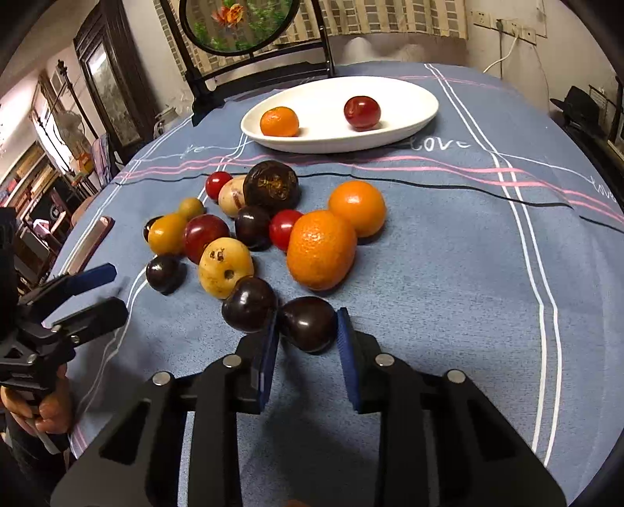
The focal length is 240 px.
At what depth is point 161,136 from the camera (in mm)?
473

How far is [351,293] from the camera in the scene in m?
0.136

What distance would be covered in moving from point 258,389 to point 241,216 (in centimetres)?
12.6

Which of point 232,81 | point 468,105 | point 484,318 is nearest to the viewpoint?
point 484,318

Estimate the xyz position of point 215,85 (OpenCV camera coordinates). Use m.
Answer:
(-0.536, -0.976, 1.050)

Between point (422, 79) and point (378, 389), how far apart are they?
495 mm

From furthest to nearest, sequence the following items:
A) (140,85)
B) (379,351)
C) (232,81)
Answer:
(140,85) > (232,81) > (379,351)

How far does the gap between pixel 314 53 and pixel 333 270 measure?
1.187m

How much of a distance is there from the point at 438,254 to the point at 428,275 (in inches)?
0.70

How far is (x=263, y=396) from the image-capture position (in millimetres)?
66

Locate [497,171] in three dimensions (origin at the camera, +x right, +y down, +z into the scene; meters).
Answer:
(0.169, -0.075, 0.156)

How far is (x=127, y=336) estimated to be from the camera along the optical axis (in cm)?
15.0

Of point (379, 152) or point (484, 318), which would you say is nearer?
point (484, 318)

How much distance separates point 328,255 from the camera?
0.117 m

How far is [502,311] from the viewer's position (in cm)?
10.1

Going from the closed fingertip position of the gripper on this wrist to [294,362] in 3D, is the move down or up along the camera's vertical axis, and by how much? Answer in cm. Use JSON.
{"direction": "down", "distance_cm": 2.1}

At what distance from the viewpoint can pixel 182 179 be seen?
0.289 meters

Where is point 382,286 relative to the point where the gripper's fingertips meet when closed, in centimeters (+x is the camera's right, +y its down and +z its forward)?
(4.1, -1.9, 0.4)

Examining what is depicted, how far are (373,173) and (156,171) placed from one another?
14.54 inches

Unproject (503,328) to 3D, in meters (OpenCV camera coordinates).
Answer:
(0.108, 0.041, 0.096)

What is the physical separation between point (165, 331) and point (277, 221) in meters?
0.115

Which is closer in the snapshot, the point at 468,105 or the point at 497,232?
the point at 497,232

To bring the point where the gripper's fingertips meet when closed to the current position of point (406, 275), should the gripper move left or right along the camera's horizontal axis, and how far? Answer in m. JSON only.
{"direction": "right", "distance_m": 0.056}

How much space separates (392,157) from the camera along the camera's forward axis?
7.90 inches

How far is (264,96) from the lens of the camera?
45.5 centimetres

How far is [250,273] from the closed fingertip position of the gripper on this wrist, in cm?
4.8

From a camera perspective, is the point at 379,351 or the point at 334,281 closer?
the point at 379,351
